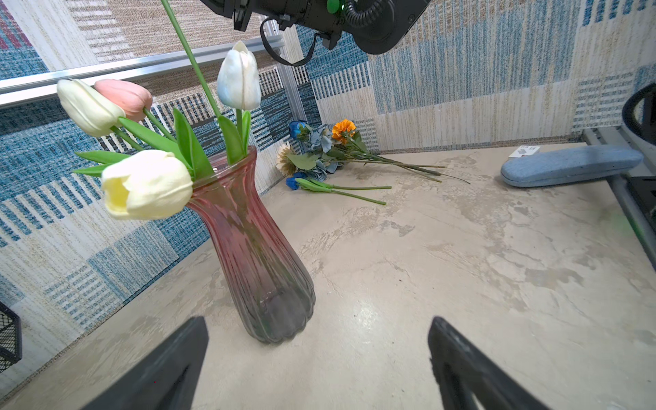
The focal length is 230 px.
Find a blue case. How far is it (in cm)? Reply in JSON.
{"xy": [577, 164], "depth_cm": 34.7}
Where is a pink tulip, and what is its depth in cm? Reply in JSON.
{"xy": [124, 93], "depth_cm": 21.3}
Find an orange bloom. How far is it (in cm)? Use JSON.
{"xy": [342, 127], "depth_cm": 65.7}
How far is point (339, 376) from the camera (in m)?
0.239
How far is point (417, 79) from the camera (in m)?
0.601
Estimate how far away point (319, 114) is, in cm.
83.0
